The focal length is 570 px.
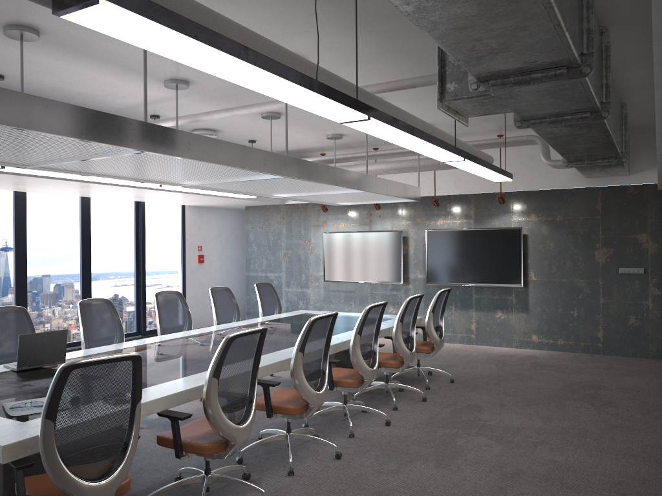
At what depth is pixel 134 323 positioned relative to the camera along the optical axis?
10.6m

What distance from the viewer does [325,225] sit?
11022 mm

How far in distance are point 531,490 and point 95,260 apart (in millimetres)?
8241

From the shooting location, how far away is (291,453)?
462 centimetres

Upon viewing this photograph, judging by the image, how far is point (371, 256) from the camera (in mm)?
10395

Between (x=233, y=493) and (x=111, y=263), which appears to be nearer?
(x=233, y=493)

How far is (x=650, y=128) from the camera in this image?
27.2ft

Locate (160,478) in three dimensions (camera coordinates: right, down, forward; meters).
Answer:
(-1.23, 1.67, 4.14)

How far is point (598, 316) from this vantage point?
8.65 metres

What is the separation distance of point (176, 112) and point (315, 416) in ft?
10.8

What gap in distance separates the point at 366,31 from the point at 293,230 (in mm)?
7112

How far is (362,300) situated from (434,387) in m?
4.02

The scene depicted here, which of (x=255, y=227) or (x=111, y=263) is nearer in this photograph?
(x=111, y=263)

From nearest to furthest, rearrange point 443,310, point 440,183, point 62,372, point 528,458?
point 62,372 < point 528,458 < point 443,310 < point 440,183

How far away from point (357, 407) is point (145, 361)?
198 centimetres

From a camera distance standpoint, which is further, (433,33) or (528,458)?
(528,458)

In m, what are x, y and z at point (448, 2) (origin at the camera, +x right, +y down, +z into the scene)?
(0.49, -1.02, 2.39)

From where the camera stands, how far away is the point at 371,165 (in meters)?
8.55

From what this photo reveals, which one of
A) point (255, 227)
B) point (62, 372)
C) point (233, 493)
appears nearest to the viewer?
point (62, 372)

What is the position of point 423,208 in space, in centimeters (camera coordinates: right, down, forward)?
(161, -68, 1003)

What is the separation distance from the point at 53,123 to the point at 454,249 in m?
7.44

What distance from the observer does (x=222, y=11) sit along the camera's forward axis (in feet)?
13.4

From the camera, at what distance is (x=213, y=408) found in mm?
3449
